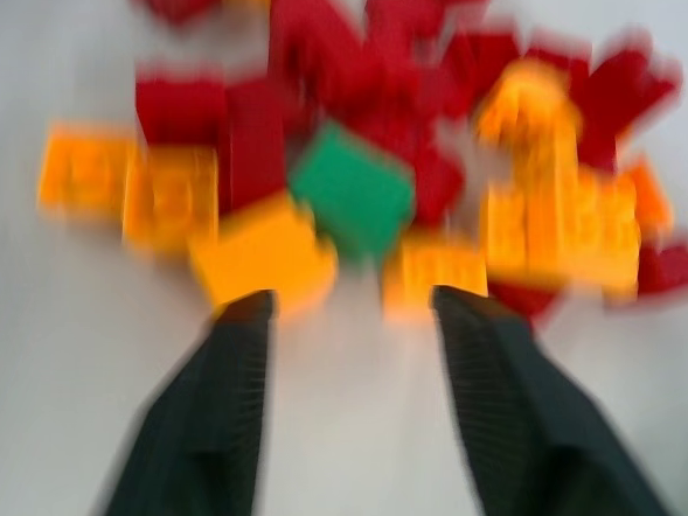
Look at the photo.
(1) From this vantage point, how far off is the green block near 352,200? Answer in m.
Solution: That's 0.152 metres.
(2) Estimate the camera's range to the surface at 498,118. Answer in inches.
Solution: Approximately 7.9 inches.
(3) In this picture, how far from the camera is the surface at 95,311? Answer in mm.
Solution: 152 millimetres from the camera.
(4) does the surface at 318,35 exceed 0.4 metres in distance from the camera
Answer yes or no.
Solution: no
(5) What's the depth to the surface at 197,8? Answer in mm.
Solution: Estimated at 195 millimetres.
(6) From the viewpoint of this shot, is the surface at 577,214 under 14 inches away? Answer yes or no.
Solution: yes
